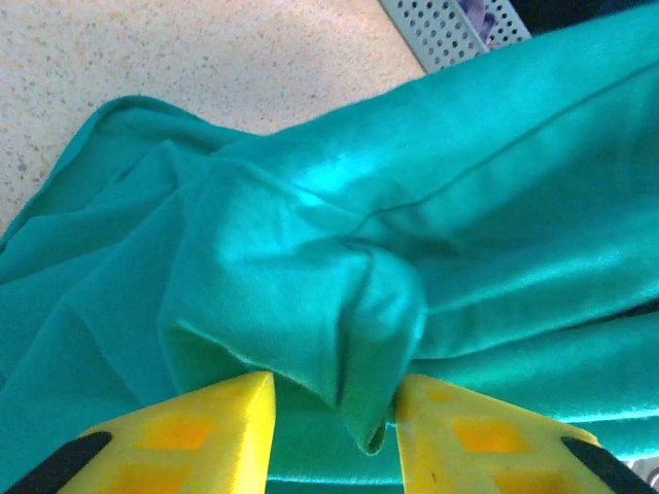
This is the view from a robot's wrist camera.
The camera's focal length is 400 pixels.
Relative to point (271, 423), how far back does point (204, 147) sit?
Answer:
19.1 cm
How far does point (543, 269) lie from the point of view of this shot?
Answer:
12.4 cm
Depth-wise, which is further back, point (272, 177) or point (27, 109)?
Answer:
point (27, 109)
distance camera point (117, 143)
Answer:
25.1 cm
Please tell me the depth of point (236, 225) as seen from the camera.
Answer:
10.2 cm
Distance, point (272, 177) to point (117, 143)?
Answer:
18.8 cm
